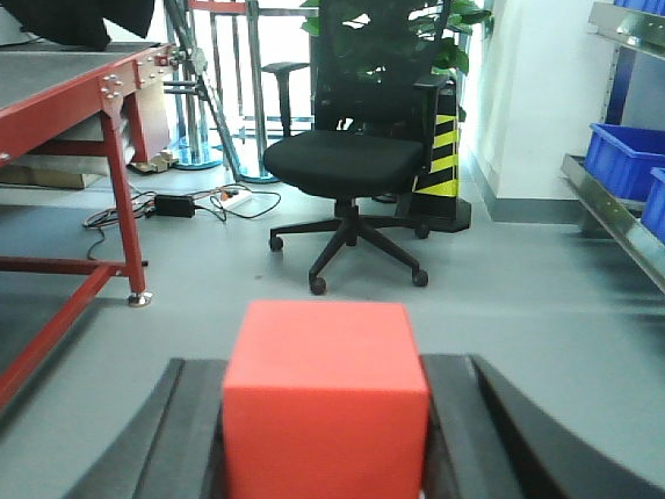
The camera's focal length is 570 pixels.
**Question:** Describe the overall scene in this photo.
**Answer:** This is an indoor work area with a smooth grey floor and a black office chair near the back. A red-framed table stands on the left, with cables on the floor near it, and metal shelving with blue bins is on the right. A gripper holds a red block in the foreground.

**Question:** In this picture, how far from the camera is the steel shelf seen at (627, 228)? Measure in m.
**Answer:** 1.65 m

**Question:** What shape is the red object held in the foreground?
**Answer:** It is a block with a boxy, cube-like shape.

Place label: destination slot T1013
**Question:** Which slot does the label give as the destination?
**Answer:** The label gives slot T1013 as the destination.

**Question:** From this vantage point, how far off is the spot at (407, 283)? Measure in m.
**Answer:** 2.02 m

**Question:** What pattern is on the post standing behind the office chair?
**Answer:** Yellow and black diagonal stripes

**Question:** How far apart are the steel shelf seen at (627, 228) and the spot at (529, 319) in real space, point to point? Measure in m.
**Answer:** 0.39 m

